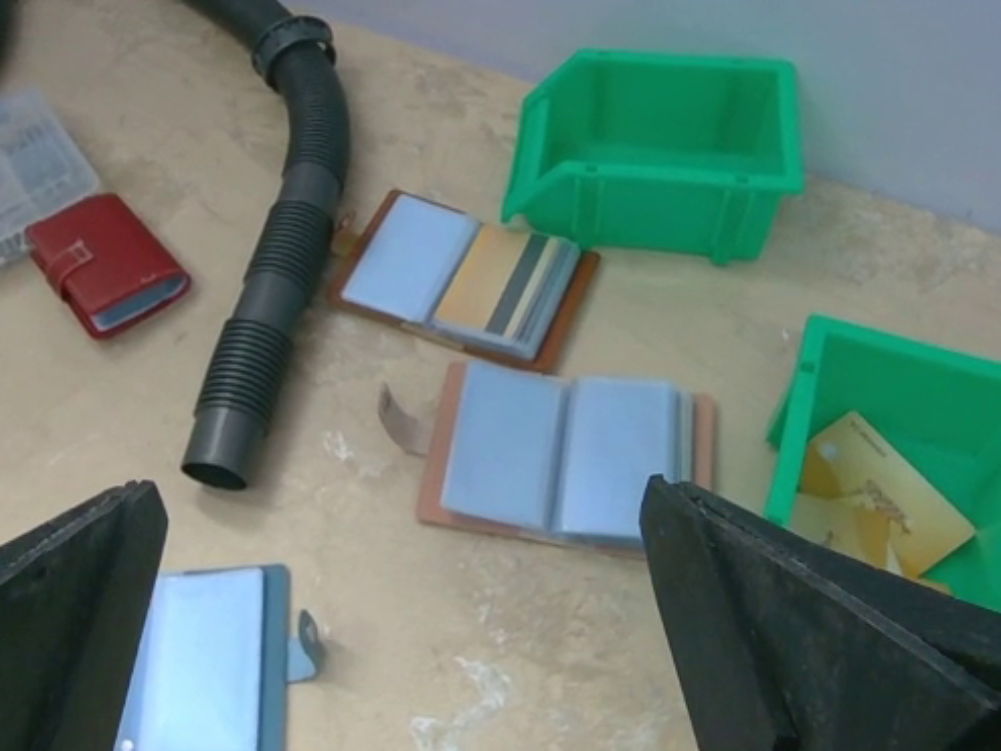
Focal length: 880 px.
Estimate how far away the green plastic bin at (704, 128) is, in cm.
58.7
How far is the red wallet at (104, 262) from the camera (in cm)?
59.7
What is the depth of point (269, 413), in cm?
52.1
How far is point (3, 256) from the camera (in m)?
0.627
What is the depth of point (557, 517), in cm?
47.8
